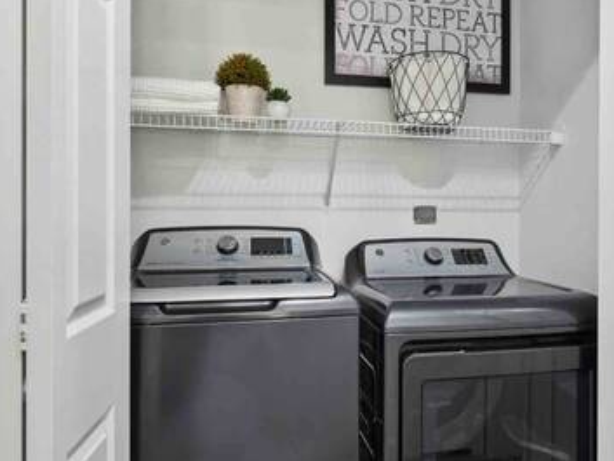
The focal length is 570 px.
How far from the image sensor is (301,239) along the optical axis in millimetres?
2142

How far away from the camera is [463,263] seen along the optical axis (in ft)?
7.33

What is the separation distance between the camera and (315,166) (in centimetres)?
224

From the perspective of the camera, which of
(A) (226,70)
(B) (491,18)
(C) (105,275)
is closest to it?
(C) (105,275)

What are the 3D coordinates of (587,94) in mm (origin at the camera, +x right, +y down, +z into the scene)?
(982, -475, 1907)

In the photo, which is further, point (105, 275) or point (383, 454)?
point (383, 454)

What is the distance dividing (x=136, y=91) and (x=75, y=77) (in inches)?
33.9

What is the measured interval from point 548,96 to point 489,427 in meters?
1.27

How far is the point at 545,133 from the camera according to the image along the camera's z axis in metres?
2.10

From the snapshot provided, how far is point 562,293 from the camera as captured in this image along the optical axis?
175 centimetres

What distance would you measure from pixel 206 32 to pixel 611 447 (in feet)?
6.27

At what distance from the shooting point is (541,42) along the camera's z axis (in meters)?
2.17

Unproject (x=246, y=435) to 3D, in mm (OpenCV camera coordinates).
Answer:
(-157, 547, 1568)

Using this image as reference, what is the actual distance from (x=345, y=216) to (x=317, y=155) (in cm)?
26

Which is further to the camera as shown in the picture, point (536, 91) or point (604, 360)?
point (536, 91)

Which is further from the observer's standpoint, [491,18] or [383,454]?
[491,18]

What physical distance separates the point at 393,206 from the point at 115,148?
4.18 feet

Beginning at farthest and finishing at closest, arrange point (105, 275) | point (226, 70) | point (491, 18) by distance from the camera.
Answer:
point (491, 18) → point (226, 70) → point (105, 275)

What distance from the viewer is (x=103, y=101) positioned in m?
1.21

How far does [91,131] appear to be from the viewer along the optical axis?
1.13 m

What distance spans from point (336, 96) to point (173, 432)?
4.42 ft

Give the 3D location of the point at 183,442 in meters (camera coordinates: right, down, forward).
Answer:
(-0.31, 0.55, 1.55)

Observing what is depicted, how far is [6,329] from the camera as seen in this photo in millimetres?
886
